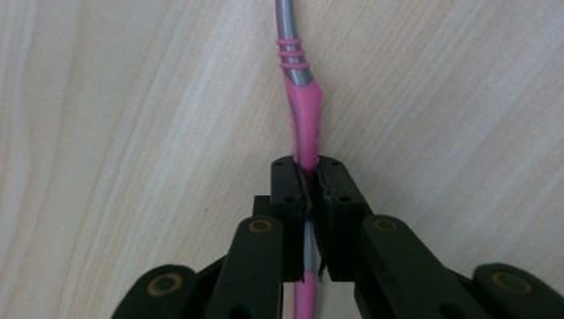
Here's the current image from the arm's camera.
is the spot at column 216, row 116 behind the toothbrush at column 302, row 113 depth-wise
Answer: yes
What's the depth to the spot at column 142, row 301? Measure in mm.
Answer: approx. 52 mm
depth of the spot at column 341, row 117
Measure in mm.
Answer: approx. 108 mm
